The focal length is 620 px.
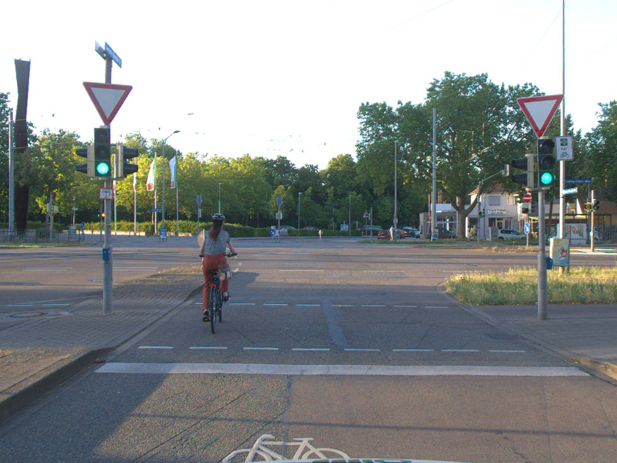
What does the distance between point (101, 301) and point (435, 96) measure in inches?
2201

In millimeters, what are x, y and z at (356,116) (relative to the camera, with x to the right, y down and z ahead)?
(5220, -11859, 67055)

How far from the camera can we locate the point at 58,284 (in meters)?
17.3

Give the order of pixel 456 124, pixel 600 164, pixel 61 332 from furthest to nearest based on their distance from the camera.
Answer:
1. pixel 600 164
2. pixel 456 124
3. pixel 61 332

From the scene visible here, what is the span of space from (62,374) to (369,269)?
54.8ft

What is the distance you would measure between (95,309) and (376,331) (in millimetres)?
5446

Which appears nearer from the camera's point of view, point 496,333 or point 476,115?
point 496,333

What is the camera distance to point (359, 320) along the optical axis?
11024 mm

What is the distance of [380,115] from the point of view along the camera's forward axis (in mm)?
63280

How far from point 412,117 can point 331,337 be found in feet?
185

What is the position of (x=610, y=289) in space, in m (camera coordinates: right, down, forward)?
(6.94, 1.28, 14.12)

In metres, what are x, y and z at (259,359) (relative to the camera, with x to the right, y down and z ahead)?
(-0.60, 1.49, 7.65)

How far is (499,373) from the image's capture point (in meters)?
6.92

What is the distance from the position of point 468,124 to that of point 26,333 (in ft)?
184

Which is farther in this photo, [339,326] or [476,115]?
[476,115]

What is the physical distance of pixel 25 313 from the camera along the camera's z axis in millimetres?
11541

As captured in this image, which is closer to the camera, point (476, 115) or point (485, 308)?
point (485, 308)

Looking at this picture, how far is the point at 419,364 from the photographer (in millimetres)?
7474

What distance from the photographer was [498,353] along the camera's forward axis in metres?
8.11

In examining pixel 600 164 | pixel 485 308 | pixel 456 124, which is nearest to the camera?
pixel 485 308

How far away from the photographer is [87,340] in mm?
8757

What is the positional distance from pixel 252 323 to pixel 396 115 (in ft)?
183

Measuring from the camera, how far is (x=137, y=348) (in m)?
8.29
